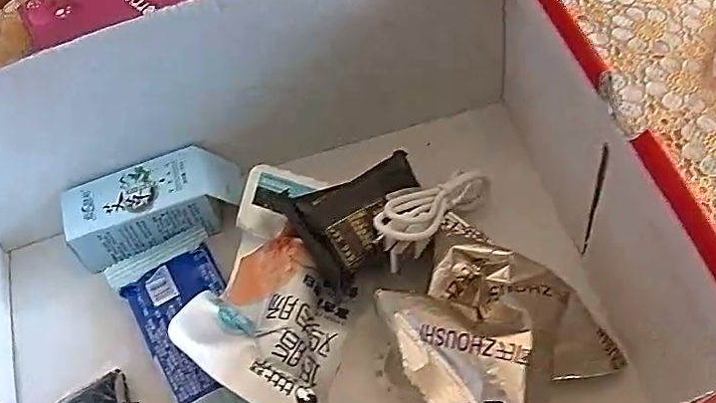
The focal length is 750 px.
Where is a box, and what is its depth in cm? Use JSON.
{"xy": [118, 216], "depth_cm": 33.4}
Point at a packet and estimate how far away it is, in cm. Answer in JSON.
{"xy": [157, 283], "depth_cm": 33.1}
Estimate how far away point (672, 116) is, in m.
0.36
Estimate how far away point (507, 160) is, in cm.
35.4
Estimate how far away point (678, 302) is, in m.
0.23
